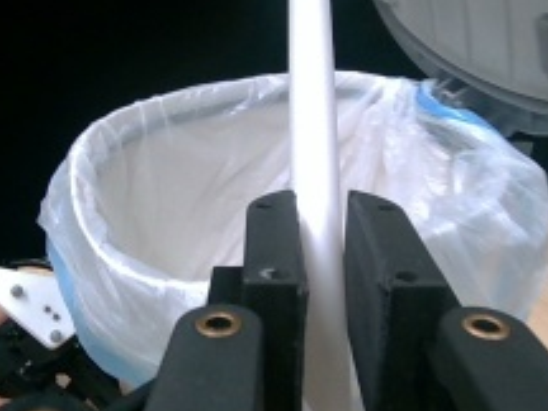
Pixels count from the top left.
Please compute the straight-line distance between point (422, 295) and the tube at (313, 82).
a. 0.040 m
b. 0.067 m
b
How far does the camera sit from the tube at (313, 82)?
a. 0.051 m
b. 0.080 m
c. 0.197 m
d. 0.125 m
d
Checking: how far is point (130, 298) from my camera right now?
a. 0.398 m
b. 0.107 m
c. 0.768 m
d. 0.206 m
d
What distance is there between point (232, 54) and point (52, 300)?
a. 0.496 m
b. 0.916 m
b
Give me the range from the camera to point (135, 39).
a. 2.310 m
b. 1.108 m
b
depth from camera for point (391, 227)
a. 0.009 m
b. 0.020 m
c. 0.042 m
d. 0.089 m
d
